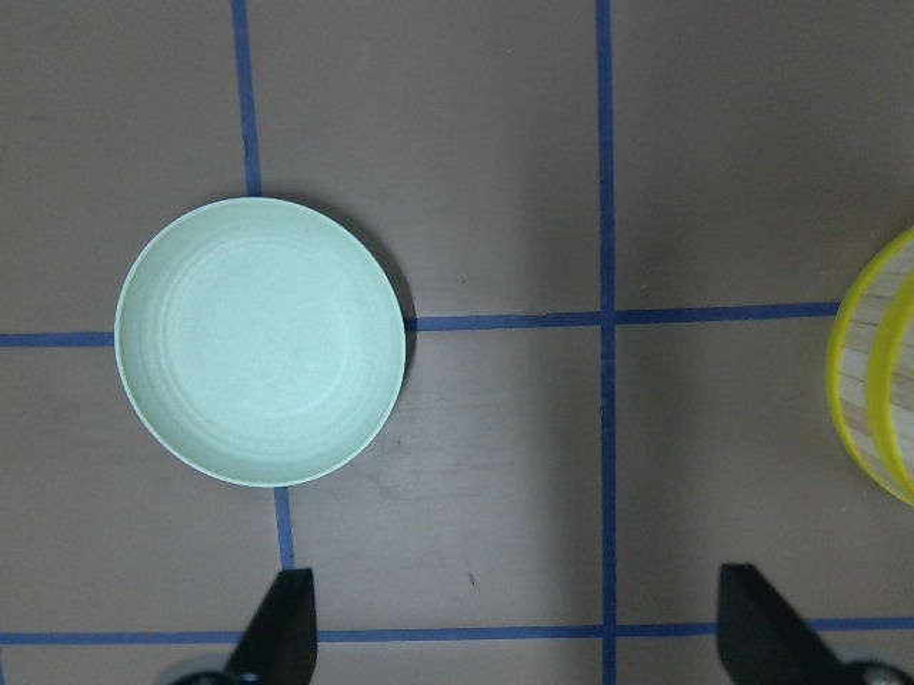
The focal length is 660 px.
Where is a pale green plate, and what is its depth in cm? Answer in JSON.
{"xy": [262, 338], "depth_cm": 47.3}
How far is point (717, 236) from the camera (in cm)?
45.6
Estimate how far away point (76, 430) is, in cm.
49.2
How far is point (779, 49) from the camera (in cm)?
43.6
